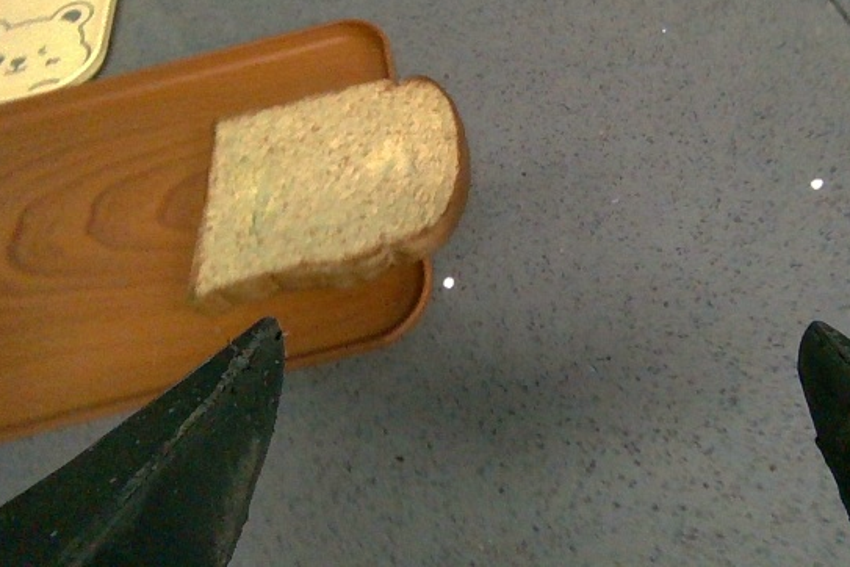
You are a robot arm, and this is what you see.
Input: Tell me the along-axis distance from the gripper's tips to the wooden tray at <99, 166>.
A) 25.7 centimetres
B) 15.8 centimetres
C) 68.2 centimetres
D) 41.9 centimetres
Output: A) 25.7 centimetres
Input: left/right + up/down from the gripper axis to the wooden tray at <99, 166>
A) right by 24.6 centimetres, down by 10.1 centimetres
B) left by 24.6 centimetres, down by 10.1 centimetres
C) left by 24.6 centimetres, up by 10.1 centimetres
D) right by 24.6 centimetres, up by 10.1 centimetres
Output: B) left by 24.6 centimetres, down by 10.1 centimetres
